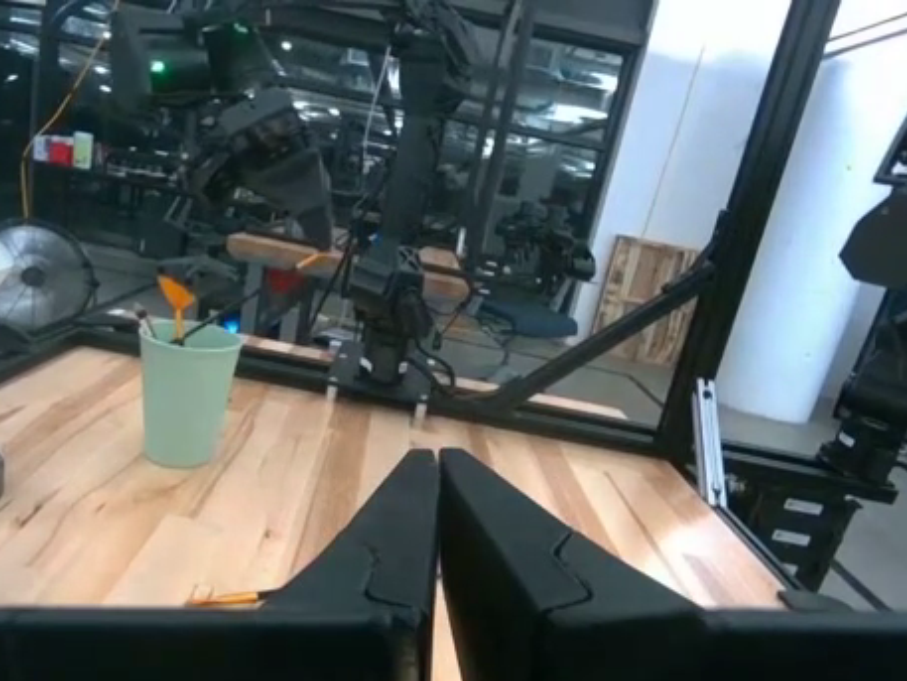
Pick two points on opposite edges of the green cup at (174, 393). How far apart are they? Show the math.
Actual span ≈ 6.4 cm
Edges: (144, 390), (227, 400)
Apparent span = √((227 - 144)² + (400 - 390)²) = 84 px
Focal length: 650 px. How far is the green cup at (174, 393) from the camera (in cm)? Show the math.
Distance from the camera = focal length · actual span / apparent span = 650 · 6.4 / 84 = 49.5 cm
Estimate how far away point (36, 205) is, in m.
3.874
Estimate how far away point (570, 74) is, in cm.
435.4
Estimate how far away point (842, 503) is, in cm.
76.9
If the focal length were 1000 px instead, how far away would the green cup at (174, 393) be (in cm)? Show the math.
Distance from the camera = focal length · actual span / apparent span = 1000 · 6.4 / 84 = 76.2 cm
